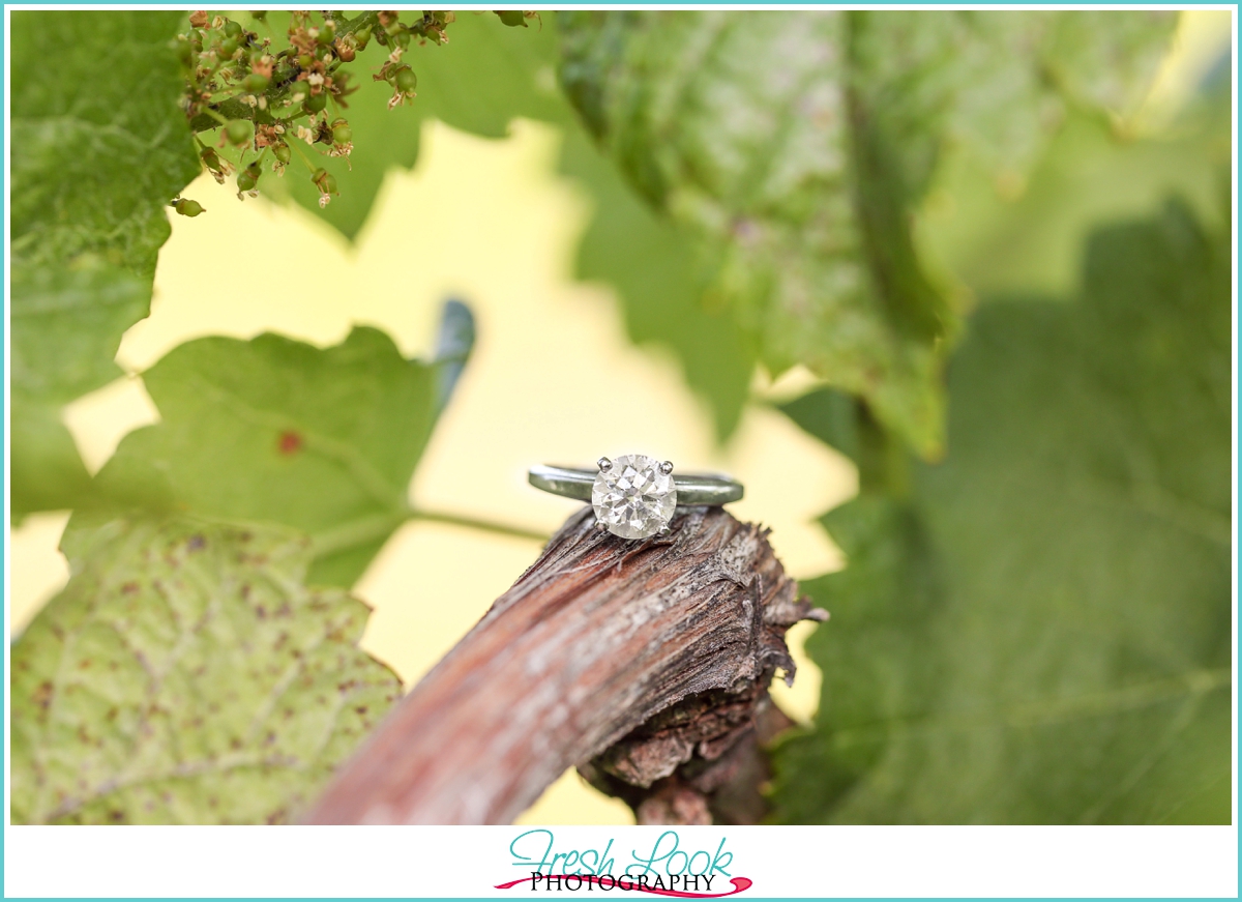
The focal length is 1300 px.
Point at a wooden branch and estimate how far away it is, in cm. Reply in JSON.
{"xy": [594, 684], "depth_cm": 9.9}
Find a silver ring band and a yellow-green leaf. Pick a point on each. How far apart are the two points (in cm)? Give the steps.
Silver ring band: at (682, 481), depth ≈ 12.4 cm
Yellow-green leaf: at (187, 678), depth ≈ 12.9 cm
Gap in the image plane ≈ 5.3 cm
Depth gap = 12.9 - 12.4 = 0.5 cm
Total distance = sqrt(gap in the image plane^2 + depth gap^2) = sqrt(5.3^2 + 0.5^2) = 5.3 cm
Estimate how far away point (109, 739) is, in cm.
12.6
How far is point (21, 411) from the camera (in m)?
0.12
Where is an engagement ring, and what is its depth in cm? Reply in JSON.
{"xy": [636, 492], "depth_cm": 11.5}
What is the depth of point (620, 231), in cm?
21.9
